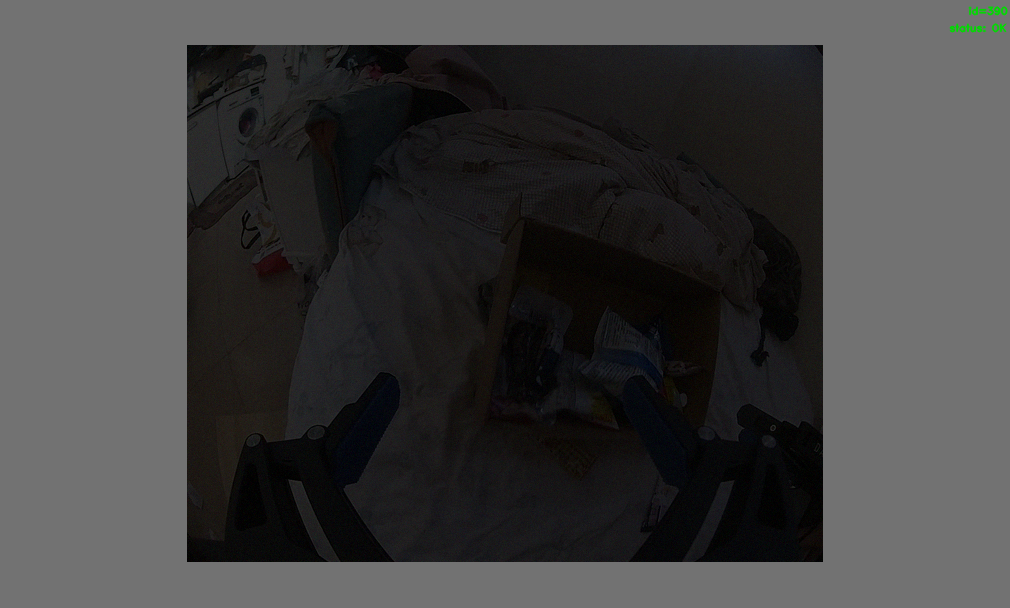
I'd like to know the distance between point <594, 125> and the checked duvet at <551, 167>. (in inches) 39.2
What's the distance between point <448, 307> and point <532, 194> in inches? 11.8
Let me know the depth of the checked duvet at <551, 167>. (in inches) 20.9
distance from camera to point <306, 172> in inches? 19.1
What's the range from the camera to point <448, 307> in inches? 14.0
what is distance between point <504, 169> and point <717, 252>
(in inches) 20.2
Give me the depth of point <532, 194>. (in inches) 19.8
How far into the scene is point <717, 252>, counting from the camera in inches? 16.9
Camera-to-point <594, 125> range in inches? 45.5
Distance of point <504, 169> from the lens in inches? 21.0
